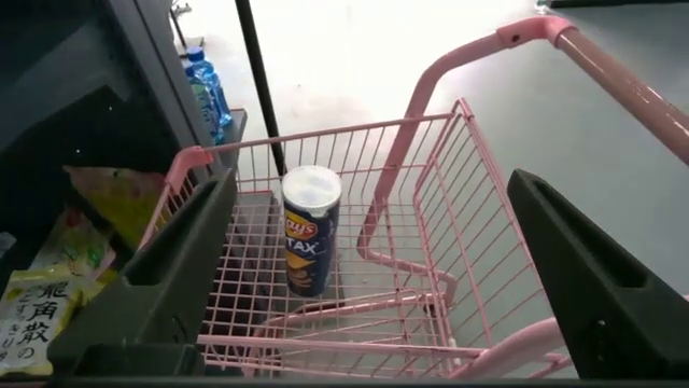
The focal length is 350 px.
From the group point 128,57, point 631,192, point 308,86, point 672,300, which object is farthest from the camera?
point 308,86

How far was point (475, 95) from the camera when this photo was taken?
77.01 inches

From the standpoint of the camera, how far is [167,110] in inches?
21.05

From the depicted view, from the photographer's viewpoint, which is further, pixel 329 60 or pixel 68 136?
pixel 329 60

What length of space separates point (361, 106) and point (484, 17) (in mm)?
1434

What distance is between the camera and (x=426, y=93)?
1.790 ft

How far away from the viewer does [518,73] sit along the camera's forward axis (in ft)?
6.811

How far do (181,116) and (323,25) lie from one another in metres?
2.287

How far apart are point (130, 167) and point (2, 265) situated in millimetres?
325

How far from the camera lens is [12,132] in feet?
0.997

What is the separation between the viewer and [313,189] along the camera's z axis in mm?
398

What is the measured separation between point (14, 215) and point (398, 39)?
7.714 feet

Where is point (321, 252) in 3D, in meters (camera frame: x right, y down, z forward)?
(-0.031, 0.071, 0.447)

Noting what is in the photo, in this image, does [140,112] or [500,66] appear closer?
[140,112]

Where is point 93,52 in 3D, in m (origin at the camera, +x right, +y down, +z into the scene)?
(-0.297, -0.170, 0.406)

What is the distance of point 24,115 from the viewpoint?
315 mm

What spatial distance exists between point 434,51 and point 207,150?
7.115 feet

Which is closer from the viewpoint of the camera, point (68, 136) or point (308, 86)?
point (68, 136)

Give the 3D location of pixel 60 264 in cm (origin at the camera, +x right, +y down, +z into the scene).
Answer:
(-51.0, 12.0, 62.1)

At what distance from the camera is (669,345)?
0.064 meters

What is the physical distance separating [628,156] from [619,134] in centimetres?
16.3

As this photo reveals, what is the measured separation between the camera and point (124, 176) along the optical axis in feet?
1.791

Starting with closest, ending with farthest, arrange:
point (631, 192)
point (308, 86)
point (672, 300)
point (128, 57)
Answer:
point (672, 300) → point (128, 57) → point (631, 192) → point (308, 86)
